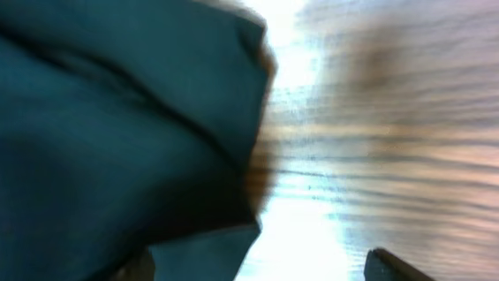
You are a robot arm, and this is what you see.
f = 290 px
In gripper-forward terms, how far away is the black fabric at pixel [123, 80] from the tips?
That'd be 5.4cm.
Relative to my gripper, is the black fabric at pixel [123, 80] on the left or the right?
Going by the photo, left.
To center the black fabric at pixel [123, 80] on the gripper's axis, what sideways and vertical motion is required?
It's 5.9cm to the left and 5.0cm up in the gripper's frame.
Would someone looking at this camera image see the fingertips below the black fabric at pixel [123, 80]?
Yes.
